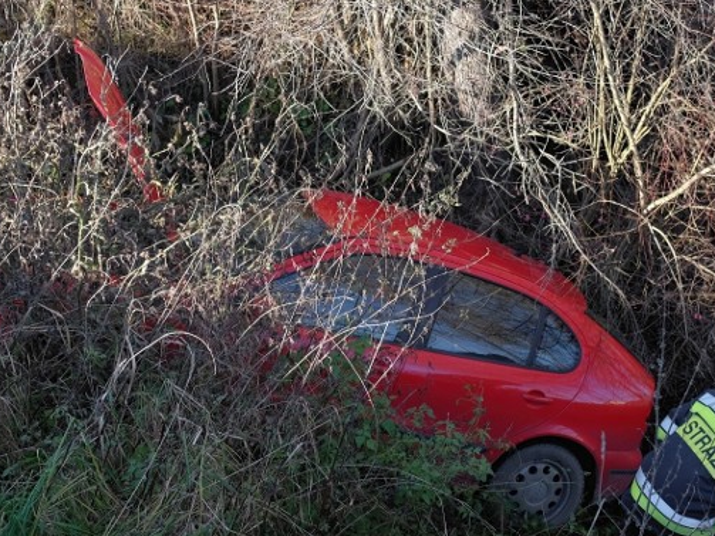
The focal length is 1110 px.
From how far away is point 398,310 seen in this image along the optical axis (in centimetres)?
565

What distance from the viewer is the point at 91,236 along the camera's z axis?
5026mm

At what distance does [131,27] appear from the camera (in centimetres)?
823

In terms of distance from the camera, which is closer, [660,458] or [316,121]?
[660,458]

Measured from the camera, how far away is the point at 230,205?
5025mm

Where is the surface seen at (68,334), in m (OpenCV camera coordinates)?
(-1.24, 0.29, 4.75)

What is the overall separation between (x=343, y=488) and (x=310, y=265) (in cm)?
118

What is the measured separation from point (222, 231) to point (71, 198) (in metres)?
0.73

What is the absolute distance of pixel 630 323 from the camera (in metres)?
7.48

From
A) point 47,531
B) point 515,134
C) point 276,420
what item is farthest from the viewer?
point 515,134

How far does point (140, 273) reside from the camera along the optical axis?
15.9 feet

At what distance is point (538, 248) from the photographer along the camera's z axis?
7.73 m

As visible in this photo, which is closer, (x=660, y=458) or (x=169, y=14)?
(x=660, y=458)

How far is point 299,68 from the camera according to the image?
775cm

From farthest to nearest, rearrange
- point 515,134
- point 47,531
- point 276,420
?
point 515,134, point 276,420, point 47,531

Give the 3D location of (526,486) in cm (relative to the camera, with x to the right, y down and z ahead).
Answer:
(92, 119, 604)

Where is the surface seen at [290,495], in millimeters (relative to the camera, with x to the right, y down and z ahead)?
(-273, 929, 4516)

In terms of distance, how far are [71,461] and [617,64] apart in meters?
5.04

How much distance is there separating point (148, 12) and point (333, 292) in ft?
12.9

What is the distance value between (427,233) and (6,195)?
2.23 m

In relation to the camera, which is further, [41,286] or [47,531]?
[41,286]

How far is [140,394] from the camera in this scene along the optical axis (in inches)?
179

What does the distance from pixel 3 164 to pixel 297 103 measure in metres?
2.53
